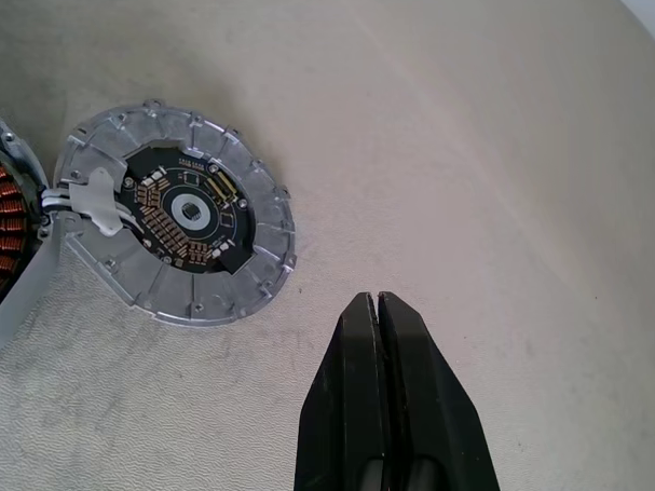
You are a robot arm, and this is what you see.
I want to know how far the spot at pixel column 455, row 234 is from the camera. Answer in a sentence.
The camera depth at the spot at pixel column 455, row 234 is 24 cm.
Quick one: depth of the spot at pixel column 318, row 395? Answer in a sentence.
From the look of it, the spot at pixel column 318, row 395 is 7 cm from the camera.
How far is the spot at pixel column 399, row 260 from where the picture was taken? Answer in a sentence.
The range from the camera to the spot at pixel column 399, row 260 is 22 cm.
